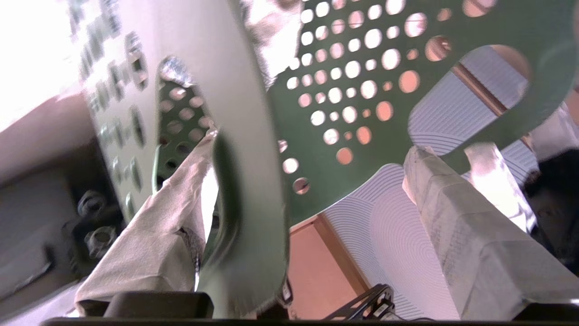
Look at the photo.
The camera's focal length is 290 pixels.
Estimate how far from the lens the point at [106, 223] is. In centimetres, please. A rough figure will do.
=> 37 cm
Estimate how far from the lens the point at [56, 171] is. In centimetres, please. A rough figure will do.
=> 41 cm
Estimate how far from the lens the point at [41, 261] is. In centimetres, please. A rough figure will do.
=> 33 cm
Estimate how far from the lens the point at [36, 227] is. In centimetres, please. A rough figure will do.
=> 36 cm
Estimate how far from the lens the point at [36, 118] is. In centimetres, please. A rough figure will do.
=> 40 cm
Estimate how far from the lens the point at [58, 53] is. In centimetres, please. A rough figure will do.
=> 36 cm
